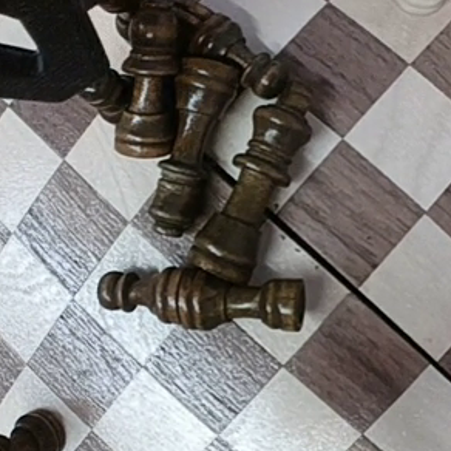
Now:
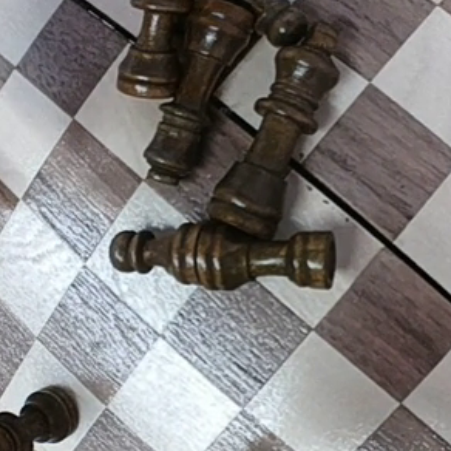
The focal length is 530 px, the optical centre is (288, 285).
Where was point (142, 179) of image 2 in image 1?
[128, 222]
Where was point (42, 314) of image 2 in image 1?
[32, 342]
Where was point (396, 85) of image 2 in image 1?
[366, 142]
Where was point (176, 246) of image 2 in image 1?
[160, 289]
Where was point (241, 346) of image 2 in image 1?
[217, 379]
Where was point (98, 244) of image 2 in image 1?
[86, 280]
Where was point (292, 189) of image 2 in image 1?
[267, 237]
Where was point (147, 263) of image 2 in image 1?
[132, 303]
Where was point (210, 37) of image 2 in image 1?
[199, 95]
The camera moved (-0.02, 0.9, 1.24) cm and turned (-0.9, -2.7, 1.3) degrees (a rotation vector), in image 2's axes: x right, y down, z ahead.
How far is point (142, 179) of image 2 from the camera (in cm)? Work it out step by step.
Same point in image 1: (128, 222)
Lens distortion: too large to triangulate
Depth by eye: about 14.0 cm
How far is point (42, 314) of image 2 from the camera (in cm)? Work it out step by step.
Same point in image 1: (32, 342)
Lens distortion: too large to triangulate
Depth by eye: about 14.9 cm
